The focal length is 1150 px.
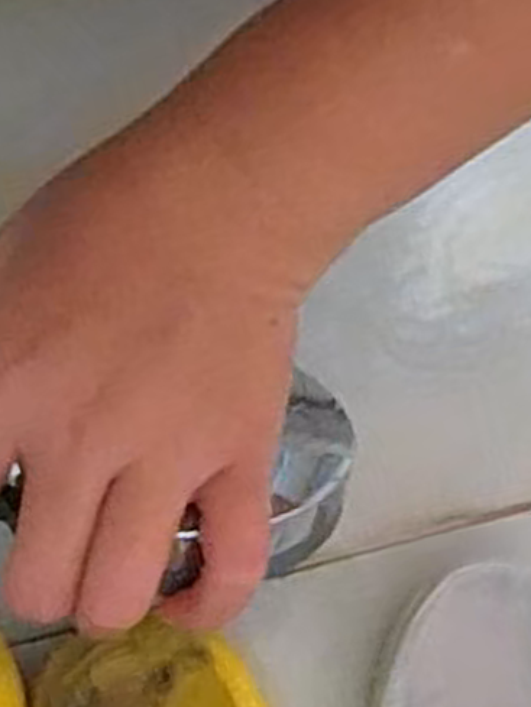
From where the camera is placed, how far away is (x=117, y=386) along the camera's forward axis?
0.863 ft

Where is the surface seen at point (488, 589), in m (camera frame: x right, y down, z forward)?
(0.065, 0.068, 0.326)

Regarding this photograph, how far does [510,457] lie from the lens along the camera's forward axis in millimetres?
373

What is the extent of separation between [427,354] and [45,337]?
16.4 cm

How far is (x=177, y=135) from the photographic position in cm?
27.1

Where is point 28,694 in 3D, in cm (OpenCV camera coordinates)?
(-6.6, 9.4, 30.7)

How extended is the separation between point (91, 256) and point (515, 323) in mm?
179

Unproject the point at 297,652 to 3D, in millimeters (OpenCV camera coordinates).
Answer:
(10, 92, 345)

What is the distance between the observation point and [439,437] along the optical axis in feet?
1.24

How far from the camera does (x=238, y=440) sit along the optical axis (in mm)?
271

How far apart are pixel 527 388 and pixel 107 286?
17.4 centimetres

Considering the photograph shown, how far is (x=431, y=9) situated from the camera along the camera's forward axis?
25.4 cm

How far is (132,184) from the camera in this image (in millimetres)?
272

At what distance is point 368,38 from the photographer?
25.8 cm

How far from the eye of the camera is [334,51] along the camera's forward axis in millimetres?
260
